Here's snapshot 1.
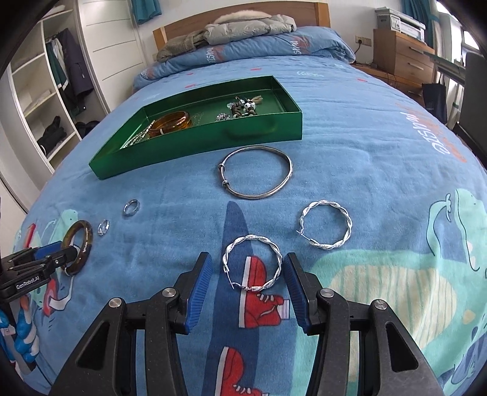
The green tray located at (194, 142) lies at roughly 8 in from the camera.
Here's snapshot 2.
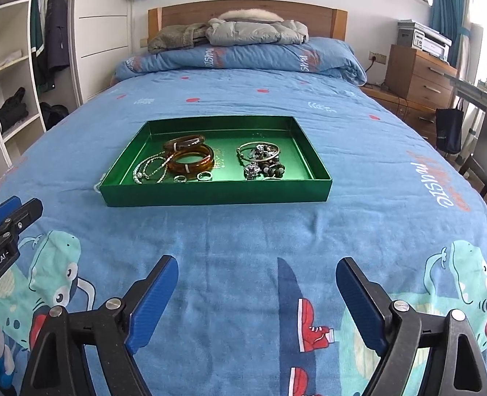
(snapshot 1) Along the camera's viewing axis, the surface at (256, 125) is 7 in out.
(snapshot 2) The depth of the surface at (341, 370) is 5 in.
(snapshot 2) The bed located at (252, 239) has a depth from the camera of 9 in.
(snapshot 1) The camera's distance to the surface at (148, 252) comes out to 5 in.
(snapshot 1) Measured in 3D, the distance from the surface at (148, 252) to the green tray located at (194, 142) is 5 in.
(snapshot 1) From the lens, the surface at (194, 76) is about 26 in away.
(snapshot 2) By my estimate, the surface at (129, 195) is 10 in from the camera.
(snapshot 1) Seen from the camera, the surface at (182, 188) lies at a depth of 7 in.
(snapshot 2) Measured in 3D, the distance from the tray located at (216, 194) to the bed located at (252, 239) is 3 in.
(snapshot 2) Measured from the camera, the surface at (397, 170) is 14 in away.
